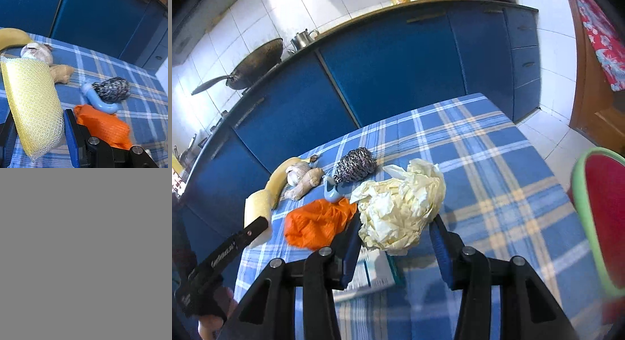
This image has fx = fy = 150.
<question>At what distance from the camera does the spot at pixel (x=1, y=102) appear, in inches? Return JSON.</question>
<answer>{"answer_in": 6.6}</answer>
<question>Which one is more distant from the lens: the spot at pixel (x=142, y=41) or the spot at pixel (x=10, y=19)? Return JSON.</question>
<answer>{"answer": "spot at pixel (x=142, y=41)"}</answer>
<question>How far from the camera would you say the yellow sponge @ (x=33, y=102) is, in inches? Return JSON.</question>
<answer>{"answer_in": 4.1}</answer>
<question>Find the distance between the spot at pixel (x=132, y=131) and the camera. Report lengths in inches. Return JSON.</question>
<answer>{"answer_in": 9.4}</answer>
